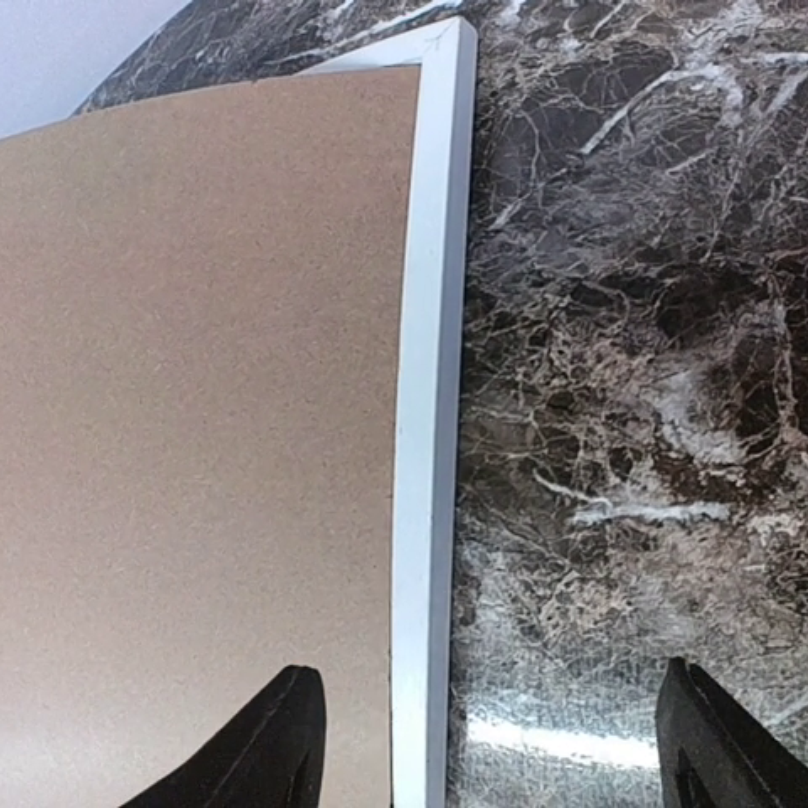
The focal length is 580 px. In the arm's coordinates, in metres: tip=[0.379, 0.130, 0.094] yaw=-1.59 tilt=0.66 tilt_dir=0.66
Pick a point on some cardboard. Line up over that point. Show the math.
Cardboard: pixel (186, 260)
Where the gripper would land: (612, 587)
Offset right in the picture: about -0.134 m
Offset up in the picture: about 0.109 m
Picture right, in the arm's axes = (cos(yaw), sin(yaw)) = (cos(-1.59), sin(-1.59)) = (-0.019, -1.000)
Picture up, in the arm's axes = (-sin(yaw), cos(yaw)) = (1.000, -0.019)
Move = offset right * picture right + offset up * picture up = -0.134 * (-0.019, -1.000) + 0.109 * (1.000, -0.019) = (0.112, 0.132) m
New position = tip + move = (0.379, 0.130) + (0.112, 0.132) = (0.491, 0.262) m
Distance to move = sqrt(0.112^2 + 0.132^2) = 0.173 m
Lined up already (within 0.02 m)? 0.173 >= 0.02, so no
